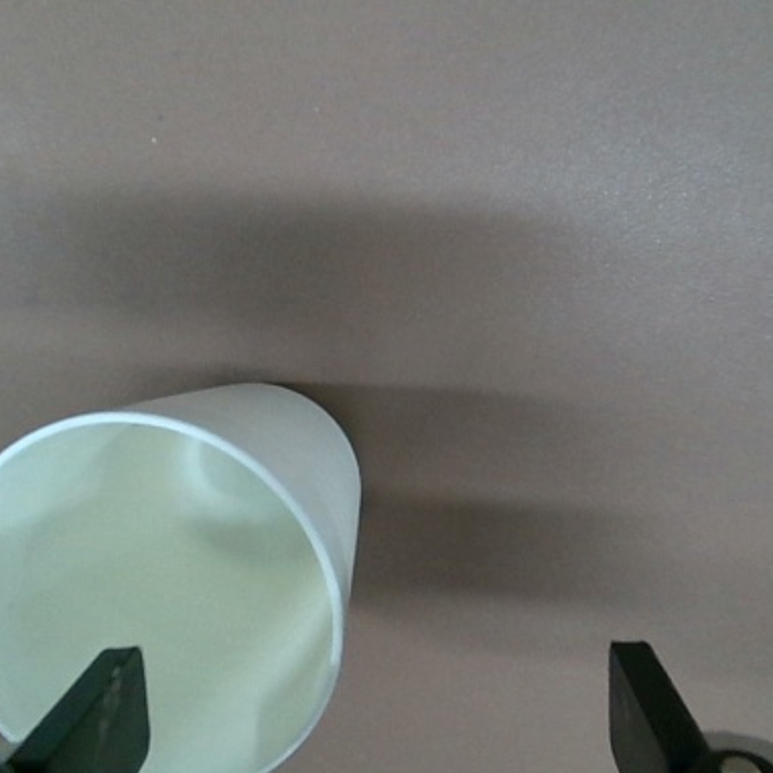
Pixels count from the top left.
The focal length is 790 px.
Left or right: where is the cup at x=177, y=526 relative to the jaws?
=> left
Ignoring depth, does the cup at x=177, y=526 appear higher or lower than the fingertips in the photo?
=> higher
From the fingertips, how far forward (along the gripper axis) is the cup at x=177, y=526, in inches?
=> 2.1 in
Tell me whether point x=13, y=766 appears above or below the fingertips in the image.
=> below
